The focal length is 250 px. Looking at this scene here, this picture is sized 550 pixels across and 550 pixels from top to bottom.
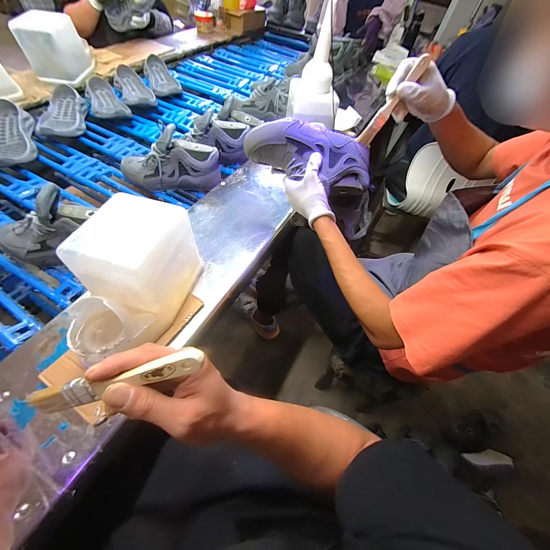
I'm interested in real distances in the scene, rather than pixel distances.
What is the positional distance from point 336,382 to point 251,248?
0.818m

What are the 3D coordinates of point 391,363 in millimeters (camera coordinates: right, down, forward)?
(277, 212, 604)

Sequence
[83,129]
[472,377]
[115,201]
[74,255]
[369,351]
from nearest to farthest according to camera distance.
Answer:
[74,255], [115,201], [369,351], [83,129], [472,377]

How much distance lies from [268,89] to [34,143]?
0.772 m

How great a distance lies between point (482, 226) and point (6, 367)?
80.0 cm

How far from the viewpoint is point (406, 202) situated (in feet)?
3.645

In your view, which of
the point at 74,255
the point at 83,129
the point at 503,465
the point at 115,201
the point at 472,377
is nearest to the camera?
the point at 74,255

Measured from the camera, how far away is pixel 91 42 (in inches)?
45.21

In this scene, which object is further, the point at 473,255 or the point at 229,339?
the point at 229,339

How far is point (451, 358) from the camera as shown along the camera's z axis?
32.9cm

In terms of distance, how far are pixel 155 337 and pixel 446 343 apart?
44.2 cm

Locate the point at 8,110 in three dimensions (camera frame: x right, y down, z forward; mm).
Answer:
(-820, -507, 777)

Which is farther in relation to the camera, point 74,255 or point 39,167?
point 39,167

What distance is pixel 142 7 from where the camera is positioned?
1.113 metres

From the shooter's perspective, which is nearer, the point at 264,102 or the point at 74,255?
the point at 74,255

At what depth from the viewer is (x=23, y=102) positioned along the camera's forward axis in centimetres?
83.0

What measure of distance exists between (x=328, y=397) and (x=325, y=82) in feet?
3.784

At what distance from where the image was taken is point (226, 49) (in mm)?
1427

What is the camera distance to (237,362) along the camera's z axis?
1.148 meters

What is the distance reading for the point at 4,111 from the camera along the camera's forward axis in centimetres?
77.2

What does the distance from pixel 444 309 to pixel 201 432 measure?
335 millimetres

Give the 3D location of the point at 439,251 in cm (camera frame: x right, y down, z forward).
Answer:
(33.8, -4.8, 51.8)

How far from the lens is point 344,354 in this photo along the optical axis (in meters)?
0.701
